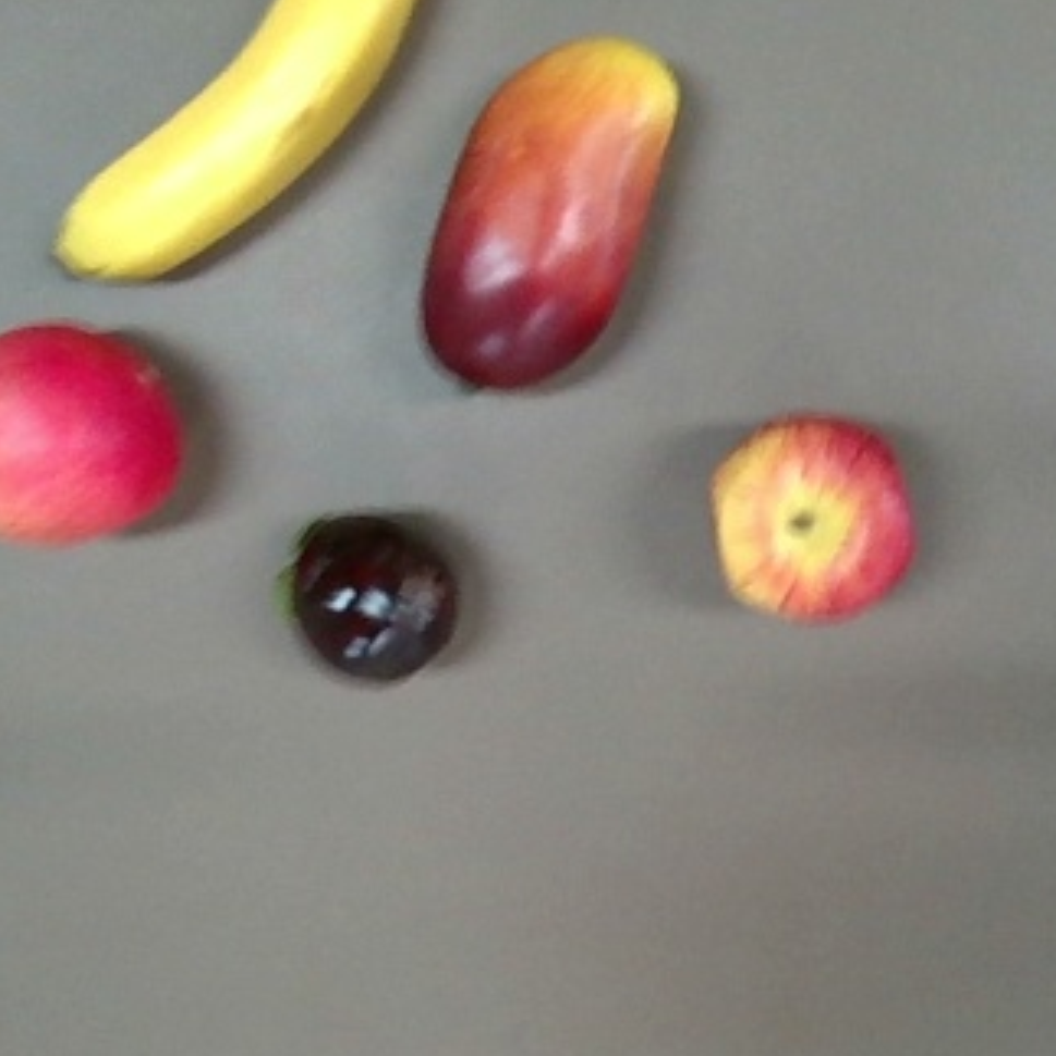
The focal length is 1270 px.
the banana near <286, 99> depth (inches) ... 16.1
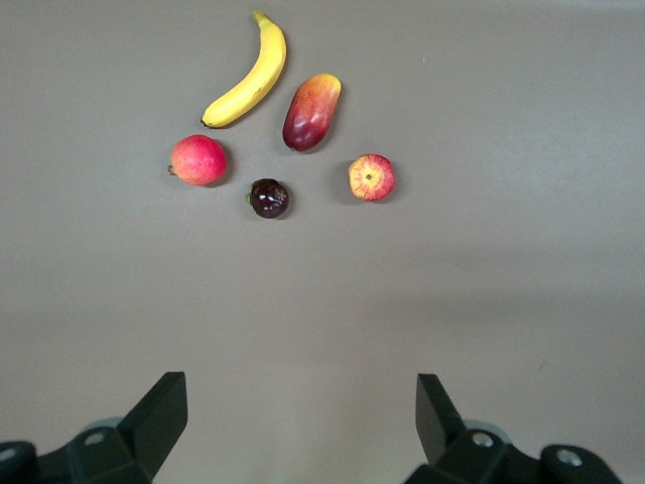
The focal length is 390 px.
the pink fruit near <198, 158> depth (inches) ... 22.3
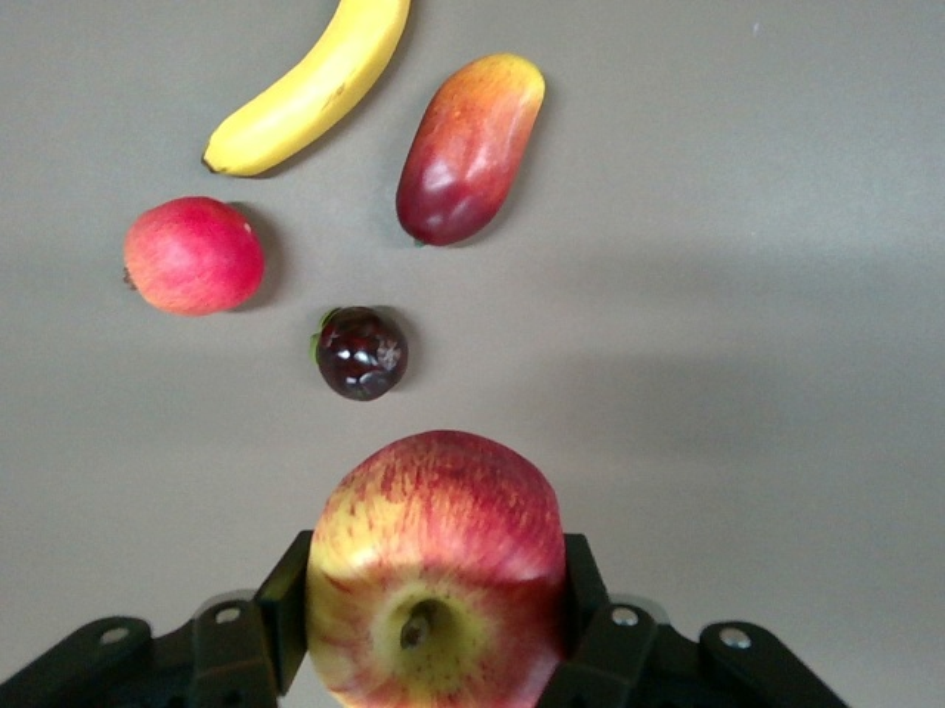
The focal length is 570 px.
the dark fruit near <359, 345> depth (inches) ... 14.0
